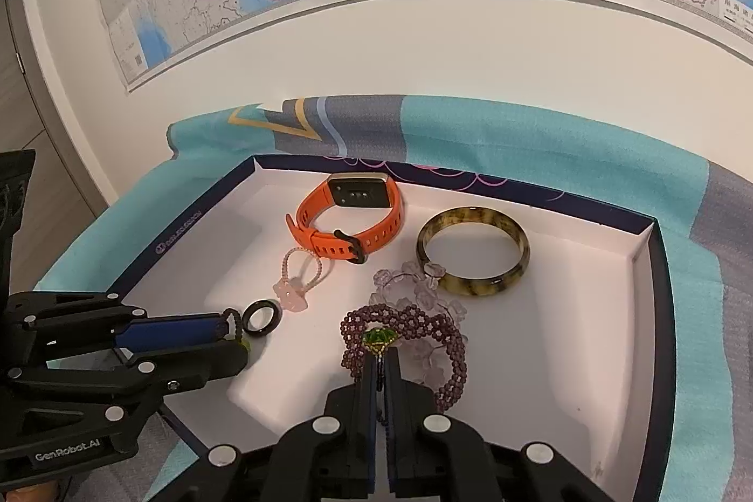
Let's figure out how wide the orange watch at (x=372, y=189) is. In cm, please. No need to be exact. 7
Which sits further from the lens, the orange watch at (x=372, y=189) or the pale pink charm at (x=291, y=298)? orange watch
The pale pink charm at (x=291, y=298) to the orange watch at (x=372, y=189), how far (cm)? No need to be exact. 9
